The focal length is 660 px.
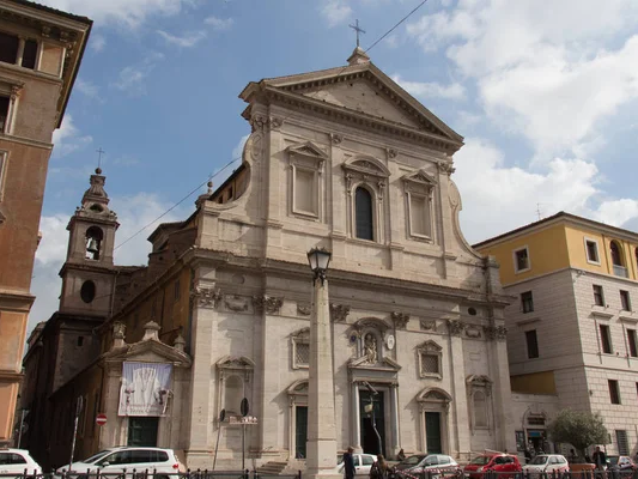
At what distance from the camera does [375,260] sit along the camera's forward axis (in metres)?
33.5

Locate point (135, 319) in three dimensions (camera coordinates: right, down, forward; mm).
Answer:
(-10676, 4638, 38591)

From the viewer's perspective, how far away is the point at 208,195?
36442 mm

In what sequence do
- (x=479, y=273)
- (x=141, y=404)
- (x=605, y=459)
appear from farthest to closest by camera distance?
(x=479, y=273) → (x=605, y=459) → (x=141, y=404)

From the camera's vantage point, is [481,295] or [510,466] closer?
[510,466]

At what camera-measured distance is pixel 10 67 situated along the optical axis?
25383 mm

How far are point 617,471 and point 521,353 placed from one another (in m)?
23.2

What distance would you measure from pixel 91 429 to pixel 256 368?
7.86m

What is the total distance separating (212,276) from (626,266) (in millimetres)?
27658

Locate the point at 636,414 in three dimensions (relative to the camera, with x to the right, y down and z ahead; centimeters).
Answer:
(1813, 1002, 3828)

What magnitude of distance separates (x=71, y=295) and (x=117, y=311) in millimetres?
7028

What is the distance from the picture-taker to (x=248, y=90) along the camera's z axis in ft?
107

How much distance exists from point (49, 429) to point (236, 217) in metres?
22.7

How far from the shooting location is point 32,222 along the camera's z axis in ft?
78.9

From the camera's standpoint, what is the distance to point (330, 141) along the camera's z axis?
34.1 meters

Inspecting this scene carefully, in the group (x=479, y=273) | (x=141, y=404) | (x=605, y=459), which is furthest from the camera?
(x=479, y=273)

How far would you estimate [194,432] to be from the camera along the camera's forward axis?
2635cm

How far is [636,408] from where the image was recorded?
38.4 meters

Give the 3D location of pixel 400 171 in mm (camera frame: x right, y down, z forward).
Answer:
(4397, -3657, 36009)

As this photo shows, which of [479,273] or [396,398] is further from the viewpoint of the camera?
[479,273]

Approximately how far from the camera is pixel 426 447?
3144 cm

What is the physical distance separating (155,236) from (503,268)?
24.6m
